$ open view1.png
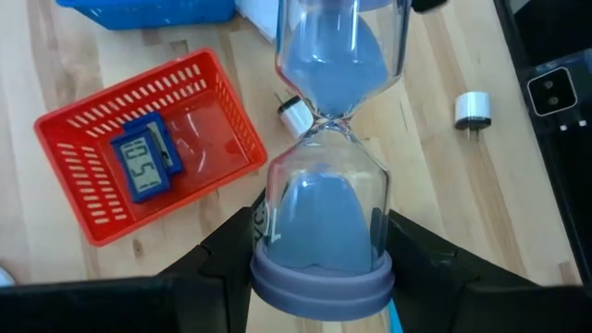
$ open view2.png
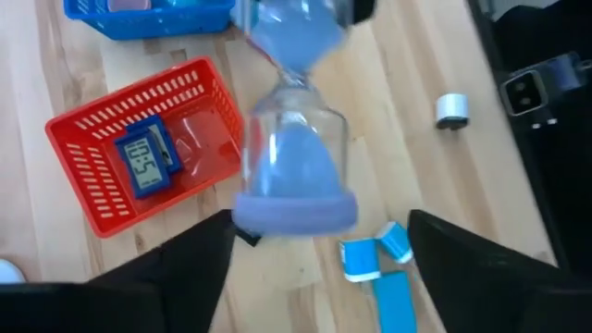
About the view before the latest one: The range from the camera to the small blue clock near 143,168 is 26.0 cm.
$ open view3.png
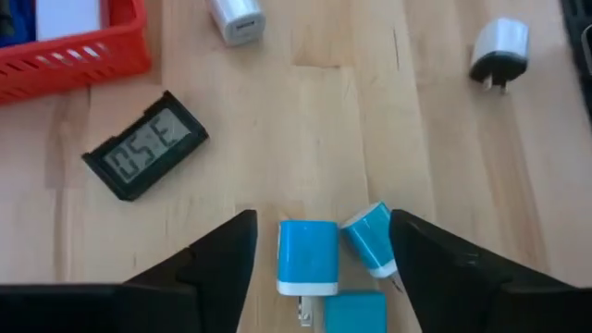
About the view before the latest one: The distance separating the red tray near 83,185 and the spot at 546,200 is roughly 49.3 cm.
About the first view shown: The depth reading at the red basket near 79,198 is 22.9 cm.
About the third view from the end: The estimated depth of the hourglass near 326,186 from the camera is 7.6 cm.
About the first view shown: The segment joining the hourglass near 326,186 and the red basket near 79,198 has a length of 23.4 cm.
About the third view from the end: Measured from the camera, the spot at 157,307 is 3.6 cm away.
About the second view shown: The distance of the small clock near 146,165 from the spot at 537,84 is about 41.9 cm.
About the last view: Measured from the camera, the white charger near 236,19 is 18.2 cm away.
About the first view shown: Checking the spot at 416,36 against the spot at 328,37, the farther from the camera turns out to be the spot at 416,36.
